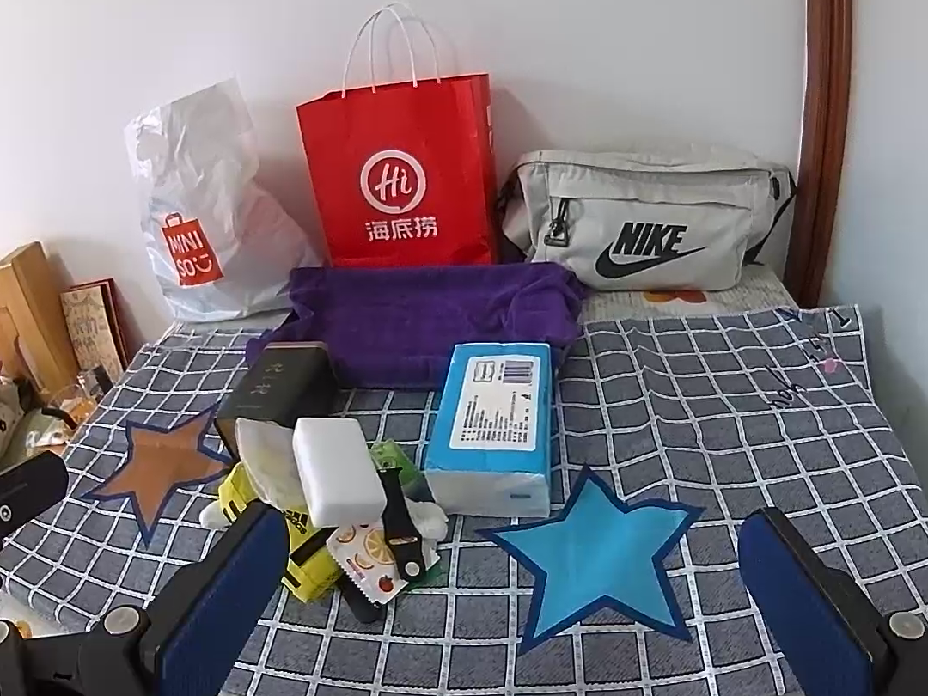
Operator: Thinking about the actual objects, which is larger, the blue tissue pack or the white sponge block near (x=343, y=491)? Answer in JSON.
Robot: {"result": "blue tissue pack"}
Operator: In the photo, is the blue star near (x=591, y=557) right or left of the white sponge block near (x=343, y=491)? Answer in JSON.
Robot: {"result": "right"}
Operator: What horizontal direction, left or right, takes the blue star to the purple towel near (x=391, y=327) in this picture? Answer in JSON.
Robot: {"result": "left"}
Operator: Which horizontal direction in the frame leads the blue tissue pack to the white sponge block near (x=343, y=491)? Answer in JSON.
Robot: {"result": "left"}
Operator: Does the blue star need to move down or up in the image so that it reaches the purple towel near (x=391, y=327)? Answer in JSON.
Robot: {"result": "up"}
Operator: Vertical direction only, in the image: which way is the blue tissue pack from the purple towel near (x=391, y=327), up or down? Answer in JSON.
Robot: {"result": "down"}
